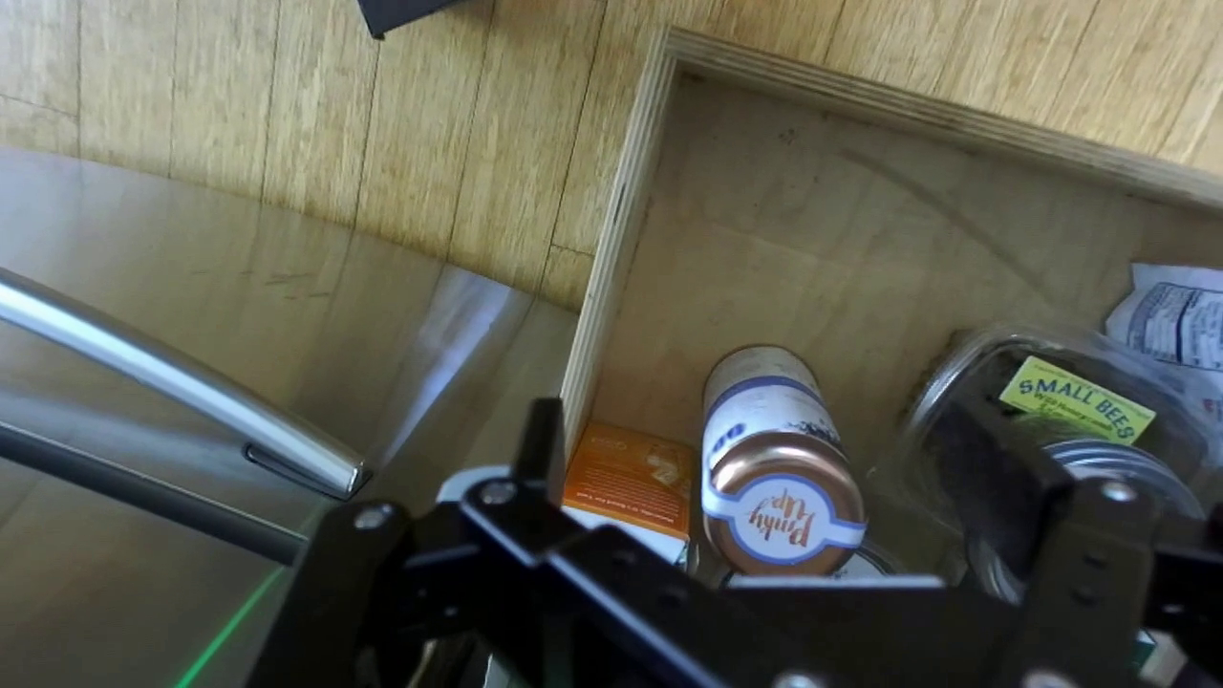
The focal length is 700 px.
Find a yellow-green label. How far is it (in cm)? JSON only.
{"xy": [1079, 399], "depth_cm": 33.1}
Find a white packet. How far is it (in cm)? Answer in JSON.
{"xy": [1180, 315], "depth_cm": 32.8}
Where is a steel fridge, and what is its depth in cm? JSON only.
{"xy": [239, 315], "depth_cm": 64.2}
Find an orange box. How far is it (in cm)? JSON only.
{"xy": [631, 478], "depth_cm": 37.7}
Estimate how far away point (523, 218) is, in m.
0.952
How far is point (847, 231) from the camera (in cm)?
38.2
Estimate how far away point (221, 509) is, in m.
0.396
